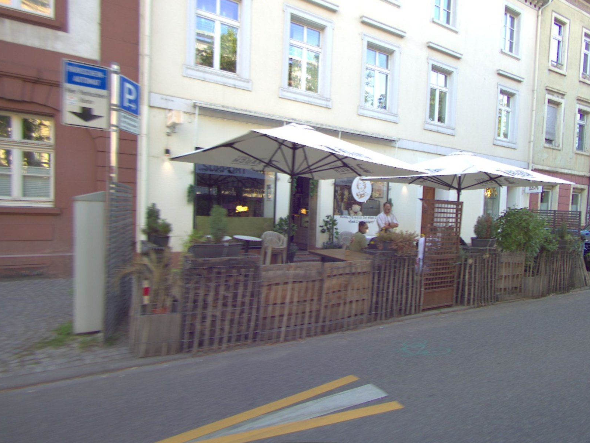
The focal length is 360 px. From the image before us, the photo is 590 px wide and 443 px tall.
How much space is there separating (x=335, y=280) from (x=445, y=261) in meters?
2.43

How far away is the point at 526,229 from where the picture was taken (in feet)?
24.2

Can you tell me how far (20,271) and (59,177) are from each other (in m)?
1.80

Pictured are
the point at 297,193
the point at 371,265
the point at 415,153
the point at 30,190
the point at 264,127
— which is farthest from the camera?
the point at 297,193

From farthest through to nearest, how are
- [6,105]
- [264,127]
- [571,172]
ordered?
[571,172]
[6,105]
[264,127]

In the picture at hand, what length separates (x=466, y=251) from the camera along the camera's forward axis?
652 cm

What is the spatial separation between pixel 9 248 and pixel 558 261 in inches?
444

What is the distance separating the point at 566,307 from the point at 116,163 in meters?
9.01

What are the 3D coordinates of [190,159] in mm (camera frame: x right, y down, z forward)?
(-2040, -1171, 7234)

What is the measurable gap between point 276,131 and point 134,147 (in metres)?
4.05

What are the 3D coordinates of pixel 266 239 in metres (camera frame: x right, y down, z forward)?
(-0.69, 0.42, 9.00)

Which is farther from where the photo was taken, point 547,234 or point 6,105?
point 547,234

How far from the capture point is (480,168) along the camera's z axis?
256 inches

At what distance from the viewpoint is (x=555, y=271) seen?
7888mm

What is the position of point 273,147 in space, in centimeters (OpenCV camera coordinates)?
(-42, -142, 733)

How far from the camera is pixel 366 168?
7.03 meters

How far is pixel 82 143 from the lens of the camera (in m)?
7.32

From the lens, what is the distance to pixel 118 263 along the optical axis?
4.51m

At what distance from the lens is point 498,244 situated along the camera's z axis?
7458 mm

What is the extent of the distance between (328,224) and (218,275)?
19.8 feet

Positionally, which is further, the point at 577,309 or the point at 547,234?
the point at 547,234

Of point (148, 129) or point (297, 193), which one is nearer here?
point (148, 129)

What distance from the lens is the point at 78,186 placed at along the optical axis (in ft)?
24.1
